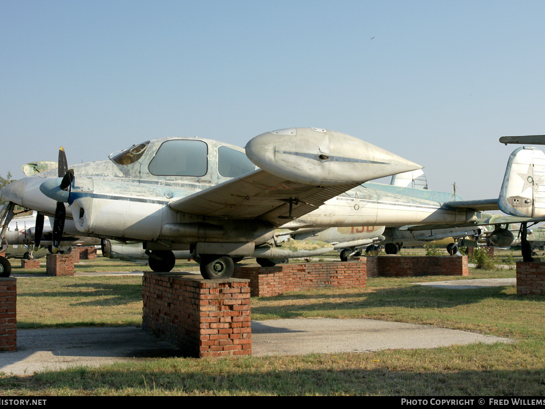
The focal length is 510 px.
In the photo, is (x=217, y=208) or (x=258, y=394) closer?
(x=258, y=394)

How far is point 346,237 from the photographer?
20610mm

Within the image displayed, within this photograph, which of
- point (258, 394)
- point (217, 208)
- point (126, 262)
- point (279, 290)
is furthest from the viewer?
point (126, 262)

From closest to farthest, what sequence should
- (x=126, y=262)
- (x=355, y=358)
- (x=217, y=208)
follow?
(x=355, y=358) < (x=217, y=208) < (x=126, y=262)

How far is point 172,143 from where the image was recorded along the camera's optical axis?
8.75 m

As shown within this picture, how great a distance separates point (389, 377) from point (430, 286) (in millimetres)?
12064

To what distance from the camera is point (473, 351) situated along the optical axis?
656 cm

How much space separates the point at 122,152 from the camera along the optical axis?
864 cm

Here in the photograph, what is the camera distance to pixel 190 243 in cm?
868

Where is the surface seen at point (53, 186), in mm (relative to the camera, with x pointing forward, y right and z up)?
(8192, -3562, 286)

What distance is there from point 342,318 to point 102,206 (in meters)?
5.09

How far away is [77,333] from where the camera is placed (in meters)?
8.64

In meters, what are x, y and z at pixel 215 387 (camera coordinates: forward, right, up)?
(4.97, -0.57, -1.80)

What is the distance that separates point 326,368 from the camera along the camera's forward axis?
5.73 m

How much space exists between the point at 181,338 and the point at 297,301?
6.30 meters

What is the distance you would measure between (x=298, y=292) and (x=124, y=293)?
5348 mm

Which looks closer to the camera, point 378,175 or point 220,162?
point 378,175

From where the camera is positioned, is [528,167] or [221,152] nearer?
[221,152]

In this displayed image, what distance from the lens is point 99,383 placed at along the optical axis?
5077 millimetres

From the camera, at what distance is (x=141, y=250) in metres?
19.7

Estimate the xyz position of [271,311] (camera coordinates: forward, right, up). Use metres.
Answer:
(11.31, -0.03, -2.39)

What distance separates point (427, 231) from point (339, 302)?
16622mm

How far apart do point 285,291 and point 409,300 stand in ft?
12.7
